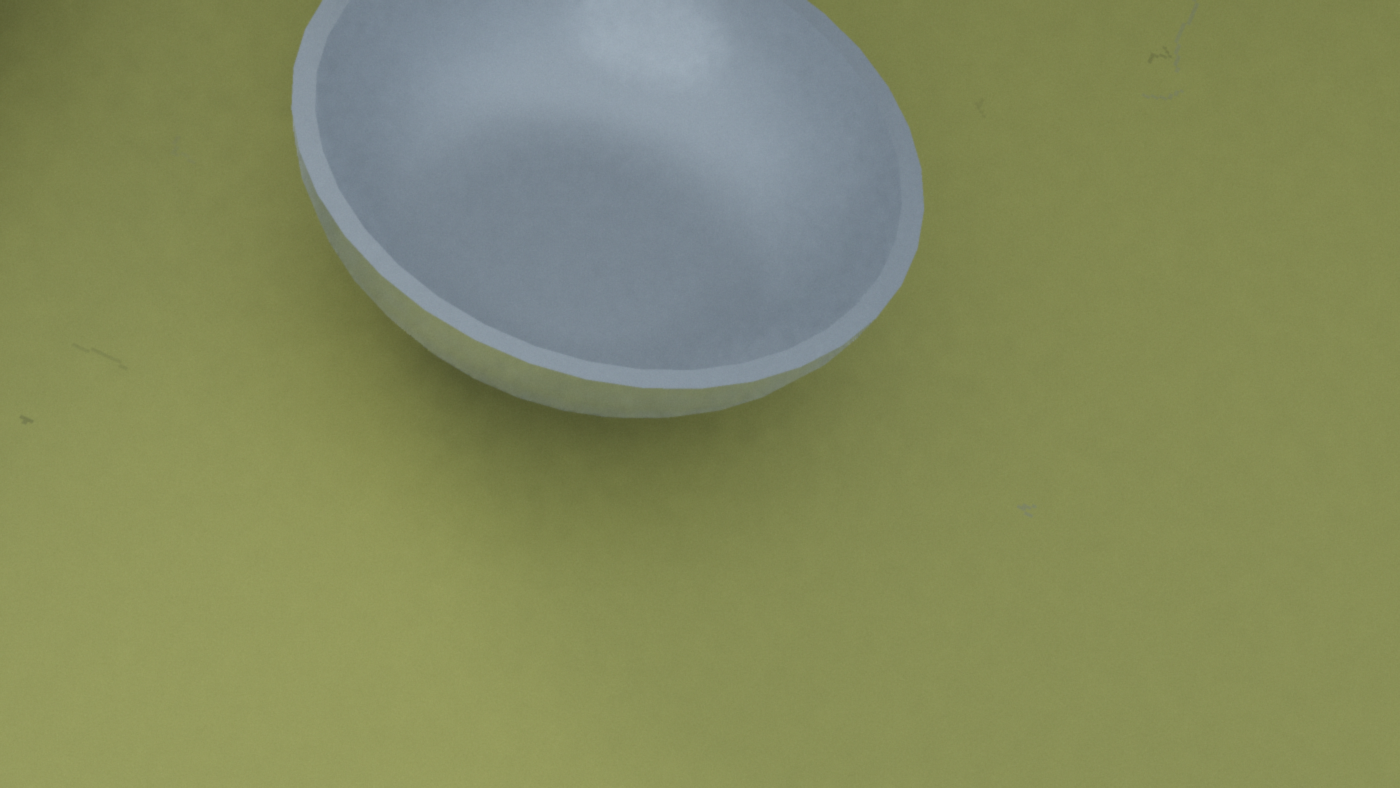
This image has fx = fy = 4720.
Operator: What's the depth to the bowl near (610, 190)? (in cm) Reply in plain English.
Robot: The bowl near (610, 190) sits about 62.8 cm away.
Operator: What's the depth of point (783, 78) in this frame? (in cm) Reply in plain English.
Robot: About 63.2 cm from the camera.
Operator: I'd like the distance from the camera to point (711, 293). (in cm) Reply in plain English.
Robot: Point (711, 293) sits about 62.1 cm away.
Operator: I need to know if point (820, 293) is closer than 46 cm to the camera. True or false?
Robot: False.
Operator: Straight-line distance, the bowl near (610, 190) to point (554, 182)? (in cm) Reply in plain English.
Robot: ~0.8 cm
Operator: Quick one: depth of point (345, 92)? (in cm) Reply in plain English.
Robot: Close to 61.3 cm.
Operator: At what distance from the camera does point (87, 295) appear? (in cm) Reply in plain English.
Robot: The depth is 59.9 cm.
